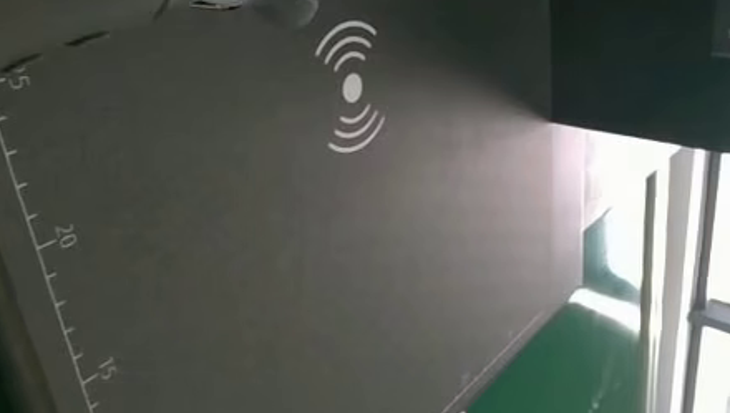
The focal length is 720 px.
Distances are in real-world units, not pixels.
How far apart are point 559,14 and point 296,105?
0.225 metres

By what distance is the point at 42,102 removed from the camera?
220mm

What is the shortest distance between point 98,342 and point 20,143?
0.253 feet

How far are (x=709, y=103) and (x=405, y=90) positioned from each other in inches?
7.13

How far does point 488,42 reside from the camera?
0.409 meters

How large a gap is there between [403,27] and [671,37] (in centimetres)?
16.7

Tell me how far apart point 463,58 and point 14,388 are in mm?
266

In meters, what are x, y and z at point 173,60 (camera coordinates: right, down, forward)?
(-0.066, -0.051, 0.250)

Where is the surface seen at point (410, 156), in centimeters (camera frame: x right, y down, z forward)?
(2.4, -2.7, 37.5)

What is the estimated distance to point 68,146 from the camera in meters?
0.230

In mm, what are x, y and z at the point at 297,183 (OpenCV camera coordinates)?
(-29, -11, 314)

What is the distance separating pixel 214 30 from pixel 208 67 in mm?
13

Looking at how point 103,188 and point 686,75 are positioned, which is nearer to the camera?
point 103,188

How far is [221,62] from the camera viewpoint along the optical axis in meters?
0.266

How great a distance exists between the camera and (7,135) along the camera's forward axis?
0.216 m

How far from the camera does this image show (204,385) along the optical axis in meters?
0.300

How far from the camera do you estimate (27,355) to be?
244 millimetres

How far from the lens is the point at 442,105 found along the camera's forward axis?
386 millimetres

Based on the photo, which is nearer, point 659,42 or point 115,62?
point 115,62

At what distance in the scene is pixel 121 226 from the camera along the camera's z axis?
252mm

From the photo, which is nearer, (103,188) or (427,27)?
(103,188)
